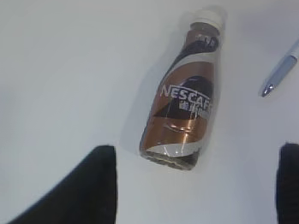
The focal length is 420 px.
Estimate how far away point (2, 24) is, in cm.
47.3
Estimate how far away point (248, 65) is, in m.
0.464
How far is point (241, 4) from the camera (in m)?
0.484
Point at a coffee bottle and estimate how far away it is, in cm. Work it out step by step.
Position in the image: (184, 98)
Edges: (161, 80), (215, 98)
Apparent span = sqrt((215 - 161)^2 + (98 - 80)^2) = 57 px
Actual span: about 5.7 cm
Distance = focal length * actual span / apparent span = 420 * 5.7 / 57 = 42.0 cm
